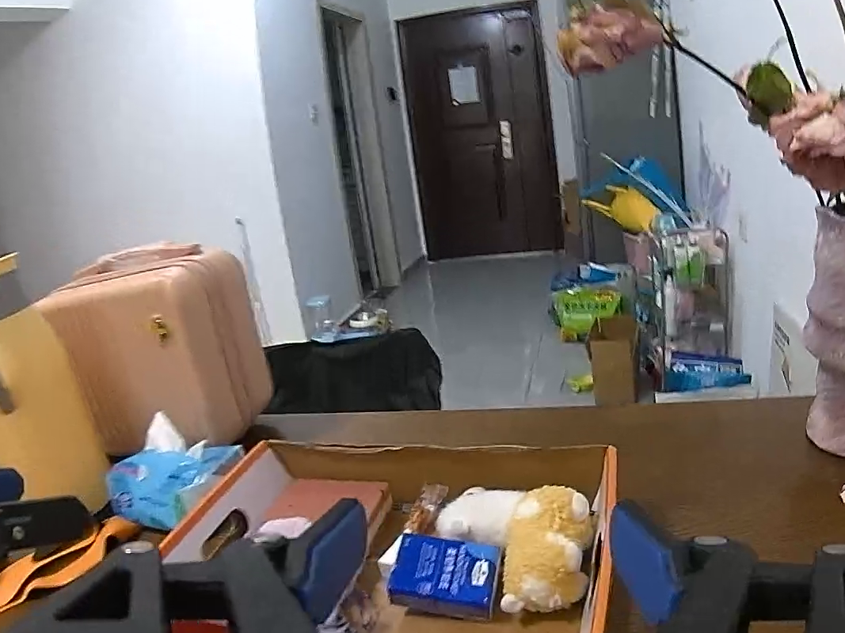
sensor-to-tissue pack near (445, 574) distance - 39.8 cm
sensor-to-plush toy near (535, 528) distance - 40.5 cm
estimated width of the tissue pack near (445, 574) - 7.8 cm
